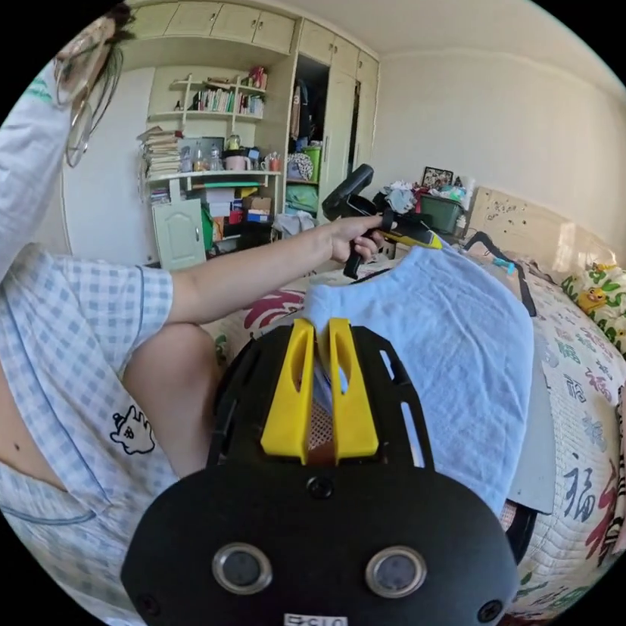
lens-to-point at (x=195, y=213) distance ... 1.50 m
the point at (x=438, y=190) depth ... 1.69 m
true distance the point at (x=247, y=409) to the point at (x=195, y=213) ... 1.91 m
distant one of the point at (x=244, y=203), the point at (x=202, y=154) ... The point at (x=244, y=203)
straight-line distance the point at (x=244, y=203) to the point at (x=355, y=243) ... 2.02 m
